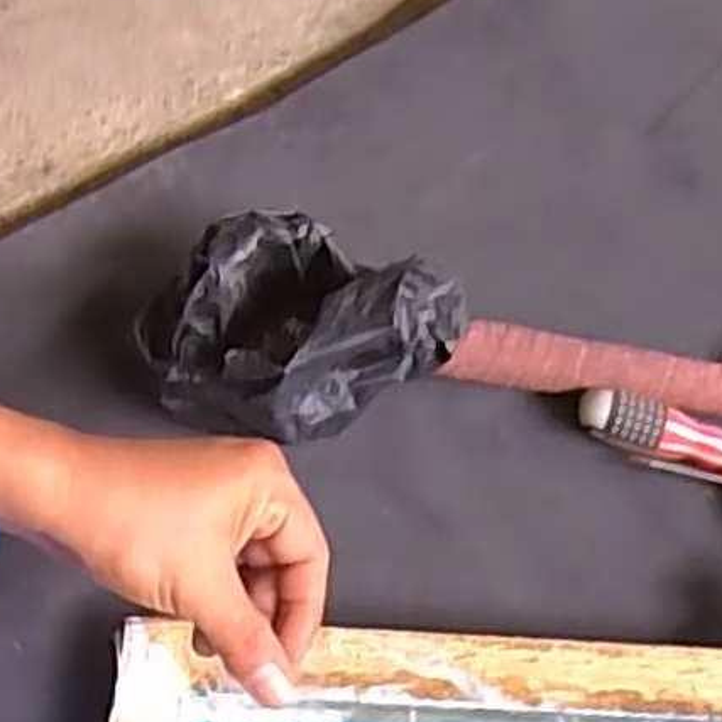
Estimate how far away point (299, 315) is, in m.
0.601
